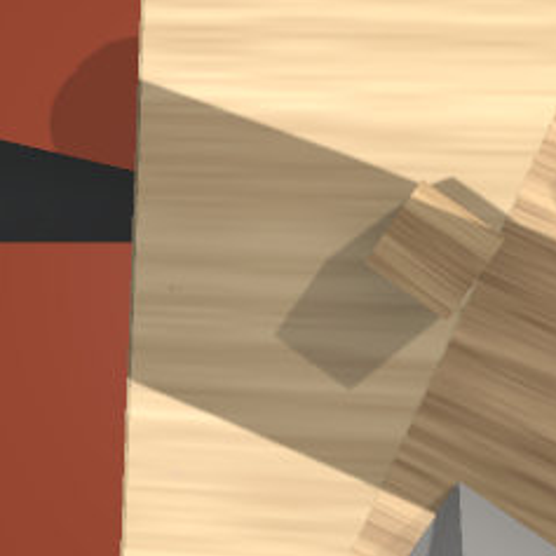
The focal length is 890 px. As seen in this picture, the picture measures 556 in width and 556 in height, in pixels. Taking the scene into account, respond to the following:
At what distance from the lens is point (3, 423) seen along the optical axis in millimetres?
1325

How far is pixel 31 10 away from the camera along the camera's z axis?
4.244ft

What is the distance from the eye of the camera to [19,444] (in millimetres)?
1321

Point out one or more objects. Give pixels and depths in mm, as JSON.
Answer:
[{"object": "block", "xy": [435, 249], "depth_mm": 236}]

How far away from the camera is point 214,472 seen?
27.9cm
